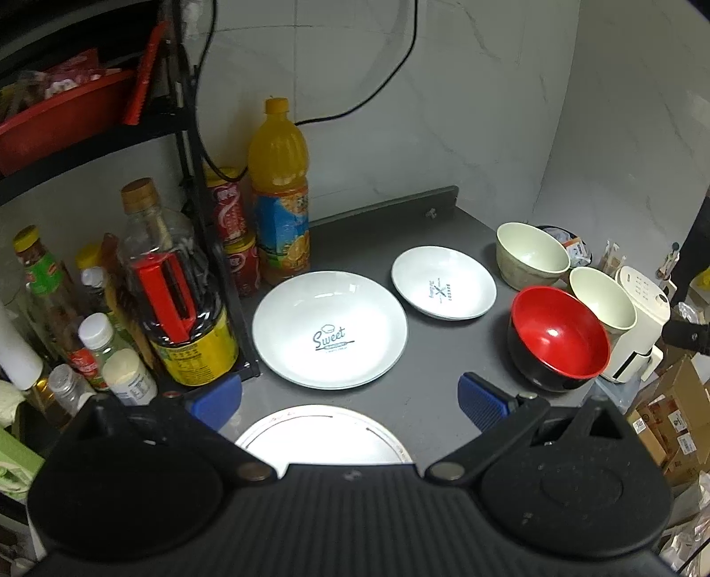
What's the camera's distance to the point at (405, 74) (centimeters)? 48.0cm.
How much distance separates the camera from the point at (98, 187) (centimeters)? 31.9cm.
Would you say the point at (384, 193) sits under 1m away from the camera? Yes.
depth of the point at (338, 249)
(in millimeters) 601mm.
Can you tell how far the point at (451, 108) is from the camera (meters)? 0.586m.
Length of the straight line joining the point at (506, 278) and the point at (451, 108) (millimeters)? 364mm.
